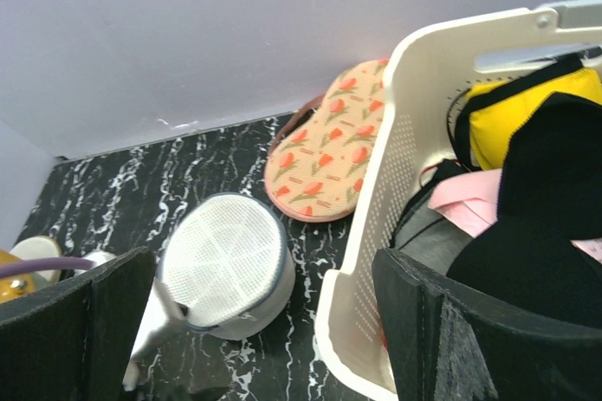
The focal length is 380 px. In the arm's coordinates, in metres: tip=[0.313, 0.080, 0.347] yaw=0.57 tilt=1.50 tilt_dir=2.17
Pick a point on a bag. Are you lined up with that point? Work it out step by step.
Bag: at (502, 104)
Where the gripper would land if lowered straight down: (391, 391)
Error right in the picture ≈ 0.183 m
Error up in the picture ≈ 0.251 m
Picture right, in the arm's axes = (cos(yaw), sin(yaw)) = (cos(0.57), sin(0.57)) = (0.842, 0.540)
Picture up, in the arm's axes = (-sin(yaw), cos(yaw)) = (-0.540, 0.842)
Move = error right · picture right + error up · picture up = 0.183 · (0.842, 0.540) + 0.251 · (-0.540, 0.842) = (0.019, 0.310) m
Target = tip + move = (0.313, 0.080) + (0.019, 0.310) = (0.332, 0.390) m
Length of the move = √(0.019² + 0.310²) = 0.311 m
Lined up (within 0.02 m)? 0.311 ≥ 0.02, so no
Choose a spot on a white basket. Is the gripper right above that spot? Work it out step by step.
White basket: at (431, 71)
Where the gripper would land if lowered straight down: (391, 391)
Error right in the picture ≈ 0.120 m
Error up in the picture ≈ 0.288 m
Picture right, in the arm's axes = (cos(yaw), sin(yaw)) = (cos(0.57), sin(0.57)) = (0.842, 0.540)
Picture up, in the arm's axes = (-sin(yaw), cos(yaw)) = (-0.540, 0.842)
Move = error right · picture right + error up · picture up = 0.120 · (0.842, 0.540) + 0.288 · (-0.540, 0.842) = (-0.054, 0.307) m
Target = tip + move = (0.313, 0.080) + (-0.054, 0.307) = (0.259, 0.387) m
Length of the move = √((-0.054)² + 0.307²) = 0.312 m
Lined up (within 0.02 m)? 0.312 ≥ 0.02, so no
